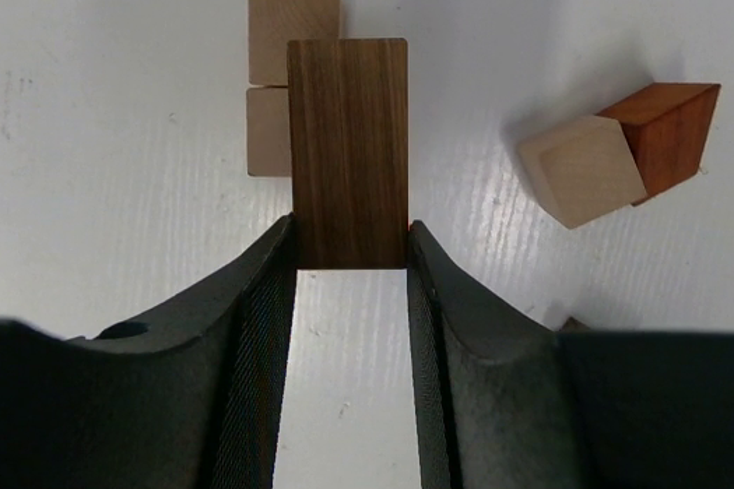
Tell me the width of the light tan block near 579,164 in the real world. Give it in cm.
3.5 cm.
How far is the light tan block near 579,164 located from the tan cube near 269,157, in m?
0.106 m.
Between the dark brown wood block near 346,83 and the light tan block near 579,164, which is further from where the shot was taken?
The light tan block.
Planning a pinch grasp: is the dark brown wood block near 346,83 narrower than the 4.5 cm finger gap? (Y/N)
Y.
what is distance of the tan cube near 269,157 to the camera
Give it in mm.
184 mm.
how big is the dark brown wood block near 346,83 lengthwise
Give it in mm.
58 mm.
